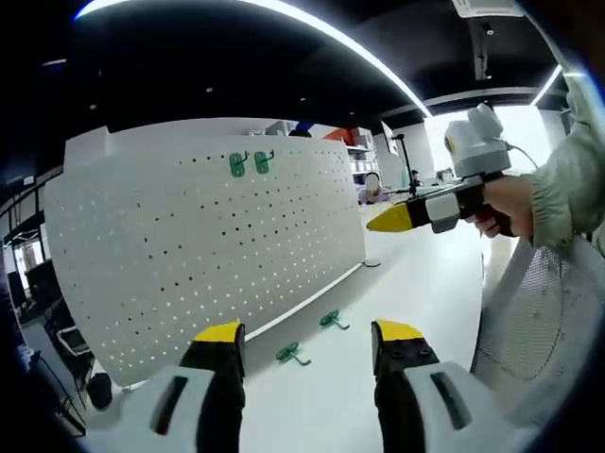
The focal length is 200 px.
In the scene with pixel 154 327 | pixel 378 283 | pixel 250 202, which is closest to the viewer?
pixel 154 327

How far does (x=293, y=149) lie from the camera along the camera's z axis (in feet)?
1.336

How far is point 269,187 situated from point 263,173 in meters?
0.030

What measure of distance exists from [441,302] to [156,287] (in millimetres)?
489

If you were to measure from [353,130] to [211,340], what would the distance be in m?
5.381

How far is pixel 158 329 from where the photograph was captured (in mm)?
221

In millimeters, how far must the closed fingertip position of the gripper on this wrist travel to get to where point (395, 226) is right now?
125

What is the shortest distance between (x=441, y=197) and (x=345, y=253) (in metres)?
0.386

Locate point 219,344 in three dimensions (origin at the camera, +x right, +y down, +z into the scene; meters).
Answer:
(-0.042, 0.055, 0.078)

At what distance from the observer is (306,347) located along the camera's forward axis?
288mm

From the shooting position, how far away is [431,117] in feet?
13.326

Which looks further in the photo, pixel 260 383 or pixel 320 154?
pixel 320 154

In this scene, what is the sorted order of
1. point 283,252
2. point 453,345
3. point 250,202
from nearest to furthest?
point 453,345 < point 250,202 < point 283,252

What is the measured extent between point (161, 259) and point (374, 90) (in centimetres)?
422.4

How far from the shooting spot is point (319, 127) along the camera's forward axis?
14.032ft

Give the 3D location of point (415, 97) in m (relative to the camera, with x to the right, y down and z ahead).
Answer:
(2.202, -2.701, 2.943)

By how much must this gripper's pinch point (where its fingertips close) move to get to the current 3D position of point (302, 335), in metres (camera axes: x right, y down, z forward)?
(-0.004, 0.137, 0.199)

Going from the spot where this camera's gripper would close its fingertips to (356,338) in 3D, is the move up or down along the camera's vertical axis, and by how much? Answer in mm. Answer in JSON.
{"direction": "down", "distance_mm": 124}

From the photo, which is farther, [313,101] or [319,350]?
[313,101]

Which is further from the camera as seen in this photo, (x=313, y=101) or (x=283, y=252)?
(x=313, y=101)

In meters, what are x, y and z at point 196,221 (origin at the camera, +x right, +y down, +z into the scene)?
(-0.171, -0.015, 0.277)

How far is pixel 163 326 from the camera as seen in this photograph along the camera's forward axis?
22.8 centimetres

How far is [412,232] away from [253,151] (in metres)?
0.715

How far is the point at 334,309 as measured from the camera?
389 mm

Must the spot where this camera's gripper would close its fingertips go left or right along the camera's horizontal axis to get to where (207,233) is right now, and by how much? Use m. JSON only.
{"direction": "left", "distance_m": 0.154}

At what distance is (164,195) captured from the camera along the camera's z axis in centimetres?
24.1

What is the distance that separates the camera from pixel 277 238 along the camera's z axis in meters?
0.382
